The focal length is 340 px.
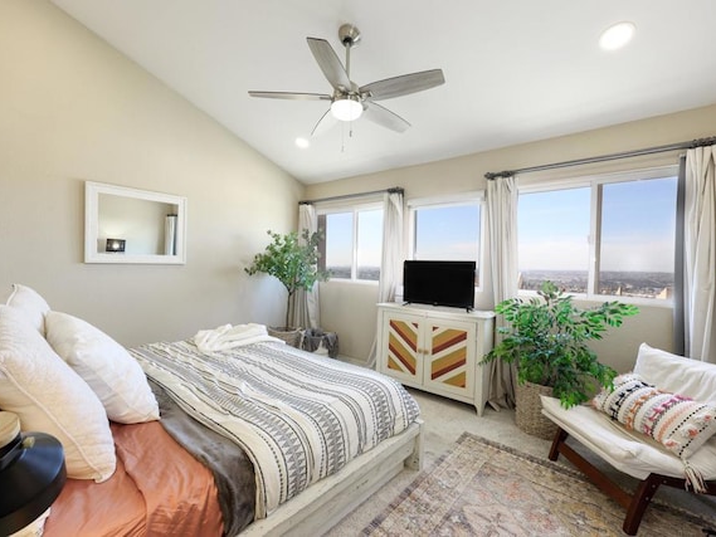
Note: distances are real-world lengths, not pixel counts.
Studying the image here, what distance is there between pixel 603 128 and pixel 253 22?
2885 mm

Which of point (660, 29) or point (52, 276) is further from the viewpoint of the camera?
point (52, 276)

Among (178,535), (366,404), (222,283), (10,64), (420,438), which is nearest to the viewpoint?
(178,535)

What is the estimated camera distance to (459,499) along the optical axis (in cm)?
190

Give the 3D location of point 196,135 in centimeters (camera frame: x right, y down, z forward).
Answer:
(-177, -146, 364)

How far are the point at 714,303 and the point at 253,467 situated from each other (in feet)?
9.82

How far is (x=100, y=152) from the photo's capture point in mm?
2980

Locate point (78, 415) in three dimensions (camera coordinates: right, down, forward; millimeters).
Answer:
(-869, 457, 1024)

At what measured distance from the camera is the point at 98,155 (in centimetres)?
297

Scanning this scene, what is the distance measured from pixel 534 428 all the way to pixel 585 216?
184cm

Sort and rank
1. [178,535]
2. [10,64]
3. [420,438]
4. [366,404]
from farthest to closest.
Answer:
[10,64] → [420,438] → [366,404] → [178,535]

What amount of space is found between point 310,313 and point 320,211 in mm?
1451

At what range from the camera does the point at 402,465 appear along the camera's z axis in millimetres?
2105

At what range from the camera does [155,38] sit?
2817 millimetres

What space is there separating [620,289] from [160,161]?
439 cm

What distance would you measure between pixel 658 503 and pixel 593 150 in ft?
8.17

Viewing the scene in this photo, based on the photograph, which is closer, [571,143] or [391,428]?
[391,428]

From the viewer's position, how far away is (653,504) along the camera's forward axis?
1.93 m

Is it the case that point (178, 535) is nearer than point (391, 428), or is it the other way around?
point (178, 535)

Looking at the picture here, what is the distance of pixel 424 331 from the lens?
10.9ft

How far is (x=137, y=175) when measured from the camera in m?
3.22

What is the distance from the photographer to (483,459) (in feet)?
7.53

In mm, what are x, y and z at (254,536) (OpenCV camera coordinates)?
(-372, 960, 1201)
